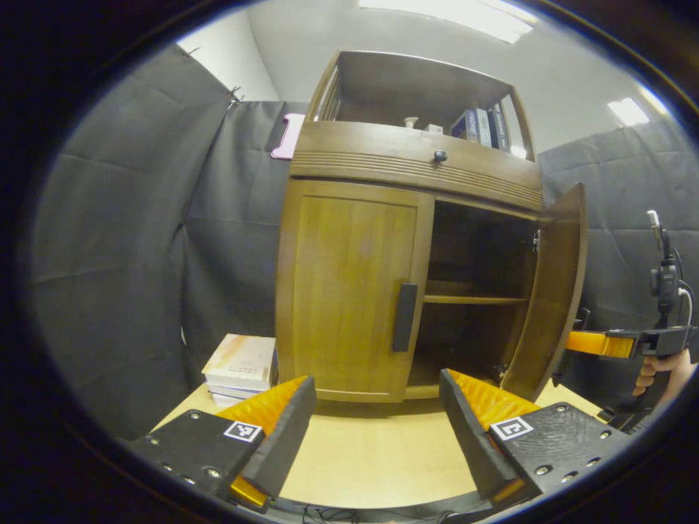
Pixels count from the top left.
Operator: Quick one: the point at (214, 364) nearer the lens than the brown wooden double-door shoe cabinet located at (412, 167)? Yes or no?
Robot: no
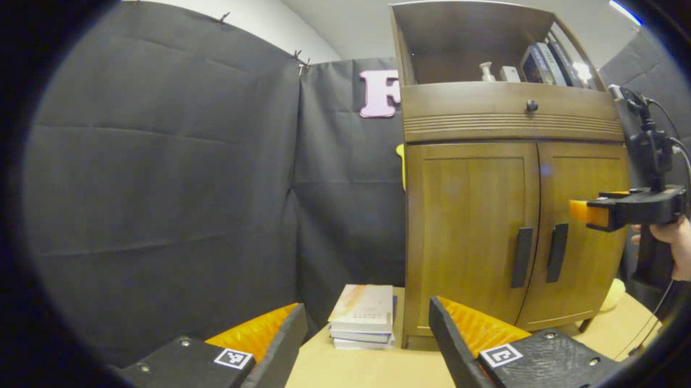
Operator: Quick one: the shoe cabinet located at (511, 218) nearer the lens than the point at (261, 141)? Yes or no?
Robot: yes
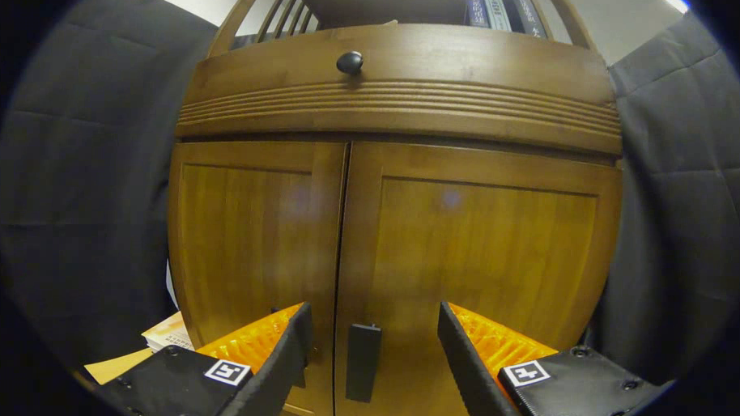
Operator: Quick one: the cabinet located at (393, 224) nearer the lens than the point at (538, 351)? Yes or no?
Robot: no
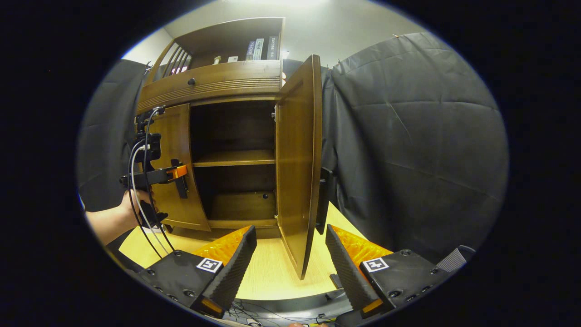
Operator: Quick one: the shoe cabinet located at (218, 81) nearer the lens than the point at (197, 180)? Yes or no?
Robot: yes
